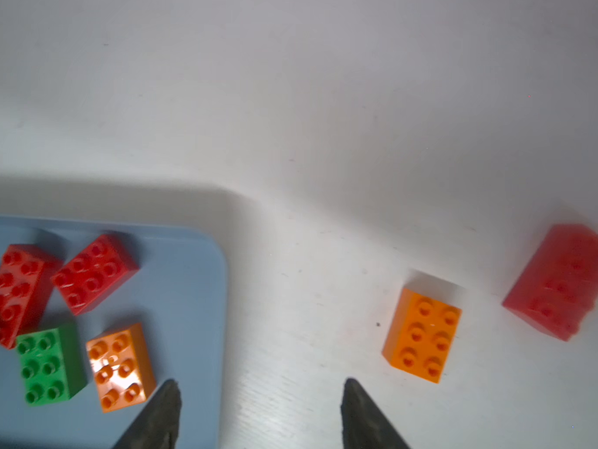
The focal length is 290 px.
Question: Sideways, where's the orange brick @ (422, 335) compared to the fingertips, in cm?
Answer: 10.5 right

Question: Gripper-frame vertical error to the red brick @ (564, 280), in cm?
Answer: 2.1 down

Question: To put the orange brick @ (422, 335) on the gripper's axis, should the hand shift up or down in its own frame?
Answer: down

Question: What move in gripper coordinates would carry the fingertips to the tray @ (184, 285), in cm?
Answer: 5.5 left, 4.7 down, 11.7 forward

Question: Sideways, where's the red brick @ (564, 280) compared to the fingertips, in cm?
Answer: 19.2 right

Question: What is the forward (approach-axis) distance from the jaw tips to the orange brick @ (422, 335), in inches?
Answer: 3.0

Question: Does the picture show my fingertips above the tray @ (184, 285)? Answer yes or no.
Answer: no

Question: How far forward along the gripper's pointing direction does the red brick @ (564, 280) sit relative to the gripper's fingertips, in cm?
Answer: 8.9

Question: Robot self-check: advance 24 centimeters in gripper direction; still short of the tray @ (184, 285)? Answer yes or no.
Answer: no

